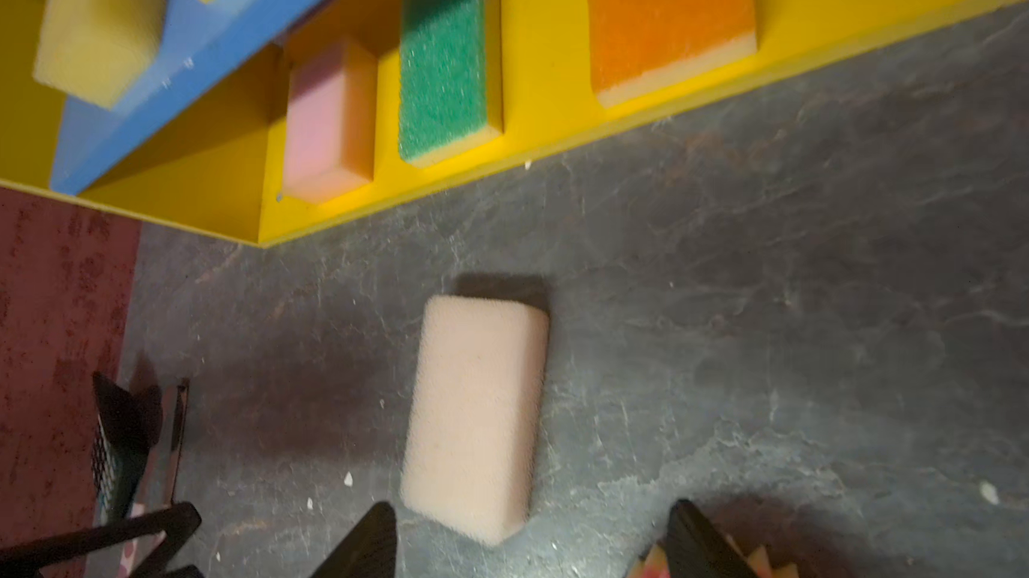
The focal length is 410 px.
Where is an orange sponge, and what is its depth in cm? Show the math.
Pixel: (670, 0)
Endpoints: (590, 27), (754, 19)
Span in the image = sqrt((754 - 590)**2 + (27 - 19)**2) = 164 px
Actual span ~ 7.4 cm
Depth = focal length * actual span / span in the image = 410 * 7.4 / 164 = 18.5 cm
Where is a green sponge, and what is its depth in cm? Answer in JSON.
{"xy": [450, 35], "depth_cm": 24.7}
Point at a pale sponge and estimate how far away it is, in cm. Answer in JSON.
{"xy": [466, 482], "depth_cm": 20.4}
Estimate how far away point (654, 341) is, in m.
0.193
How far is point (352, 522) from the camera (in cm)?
28.1
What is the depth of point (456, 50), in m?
0.243
